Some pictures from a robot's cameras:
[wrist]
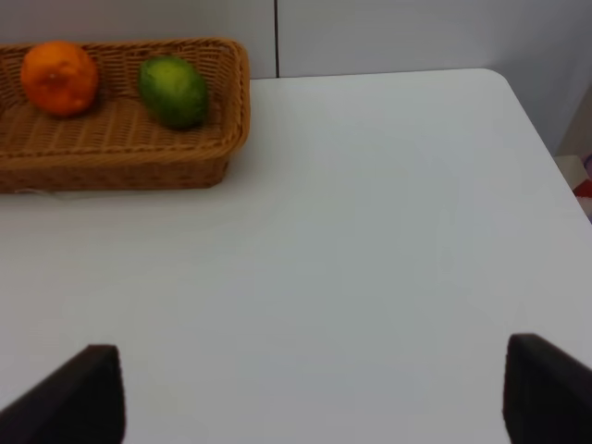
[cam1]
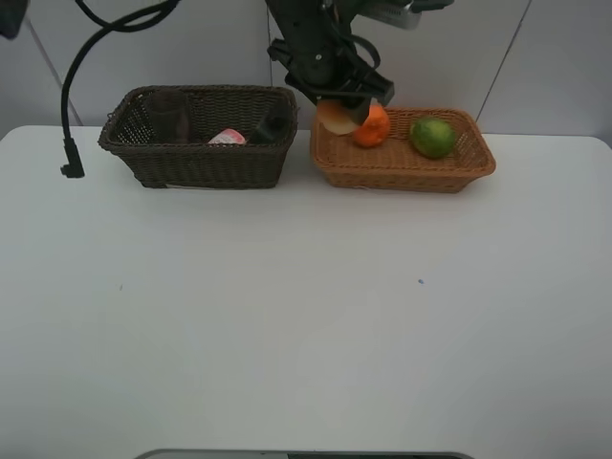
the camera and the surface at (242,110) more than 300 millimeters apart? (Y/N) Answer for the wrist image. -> Y
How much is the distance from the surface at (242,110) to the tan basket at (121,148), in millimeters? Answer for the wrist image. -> 115 millimeters
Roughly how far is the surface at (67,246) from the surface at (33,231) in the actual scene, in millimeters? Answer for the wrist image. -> 40 millimeters
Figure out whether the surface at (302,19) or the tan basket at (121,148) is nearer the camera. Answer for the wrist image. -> the tan basket at (121,148)
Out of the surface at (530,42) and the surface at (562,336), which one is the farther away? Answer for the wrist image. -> the surface at (530,42)
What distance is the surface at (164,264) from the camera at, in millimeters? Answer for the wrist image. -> 474 millimeters
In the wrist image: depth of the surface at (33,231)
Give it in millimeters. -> 502 millimeters
